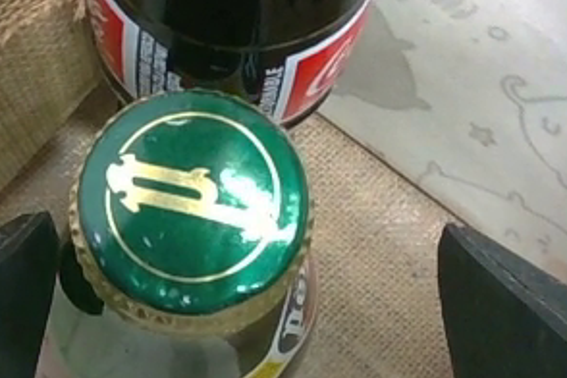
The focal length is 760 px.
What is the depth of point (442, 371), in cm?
26.1
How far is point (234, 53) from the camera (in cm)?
13.0
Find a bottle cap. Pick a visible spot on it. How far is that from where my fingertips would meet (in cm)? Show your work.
Where the fingertips would meet: pixel (245, 236), depth ~ 14.9 cm
Bottle cap: pixel (189, 222), depth ~ 11.4 cm
Ahead = object depth - fingertip depth = 11.4 - 14.9 = -3.5 cm
Right of the fingertips ~ -0.8 cm
Down from the fingertips ~ -0.6 cm
Distance = sqrt(ahead**2 + right**2 + down**2) = sqrt((-3.5)**2 + (-0.8)**2 + (-0.6)**2) = 3.6 cm
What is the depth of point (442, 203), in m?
0.274
